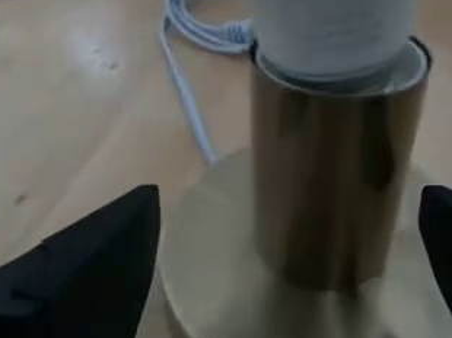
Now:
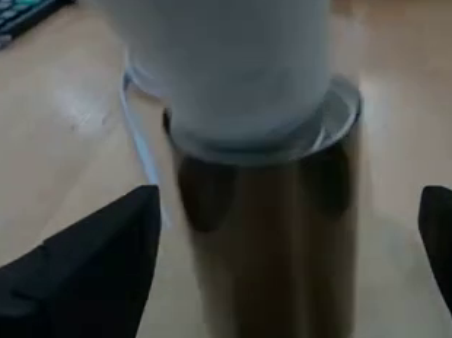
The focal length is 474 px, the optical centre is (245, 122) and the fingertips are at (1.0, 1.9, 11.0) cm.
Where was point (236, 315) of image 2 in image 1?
[287, 241]
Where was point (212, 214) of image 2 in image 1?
[285, 128]
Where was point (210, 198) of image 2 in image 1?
[287, 116]
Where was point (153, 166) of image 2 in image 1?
[197, 111]
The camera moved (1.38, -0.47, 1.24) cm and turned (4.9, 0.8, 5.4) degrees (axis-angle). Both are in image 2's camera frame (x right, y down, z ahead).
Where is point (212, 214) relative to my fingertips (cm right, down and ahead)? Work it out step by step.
Match in image 1: (285, 128)
Lens distortion: small
Without the rotation = (285, 128) rotated by (-4.9, -0.8, -5.4) degrees = (281, 165)
Parallax in x = 281 - 212 = 69 px
Pixels from centre = 281 - 245 = 36 px
Depth = (focal length · move right - pixels from centre · move ahead) / parallax = (474 · 1.38 - 36 · 1.24) / 69 = (654.12 - 44.64) / 69 = 609.48 / 69 = 8.8 cm
Right of the camera = (x - centre x) · depth / focal length = (212 - 245) · 8.8 / 474 = -0.6 cm
Down from the camera = (y - centre y) · depth / focal length = (214 - 122) · 8.8 / 474 = 1.7 cm
From the fingertips = (right, down, depth) - fingertips = (-0.6, 1.7, 8.8) - (1.0, 1.9, 11.0) = (-1.6, -0.2, -2.2) cm
Between the fingers? yes
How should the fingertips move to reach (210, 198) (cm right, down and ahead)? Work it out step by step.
Match in image 1: (287, 116)
Lens distortion: small
Without the rotation = (287, 116) rotated by (-4.9, -0.8, -5.4) degrees = (282, 153)
Parallax in x = 282 - 210 = 72 px
Pixels from centre = 282 - 245 = 37 px
Depth = (focal length · move right - pixels from centre · move ahead) / parallax = (474 · 1.38 - 37 · 1.24) / 72 = (654.12 - 45.88) / 72 = 608.24 / 72 = 8.4 cm
Right of the camera = (x - centre x) · depth / focal length = (210 - 245) · 8.4 / 474 = -0.6 cm
Down from the camera = (y - centre y) · depth / focal length = (198 - 122) · 8.4 / 474 = 1.3 cm
From the fingertips = (right, down, depth) - fingertips = (-0.6, 1.3, 8.4) - (1.0, 1.9, 11.0) = (-1.6, -0.6, -2.6) cm
Between the fingers? maybe
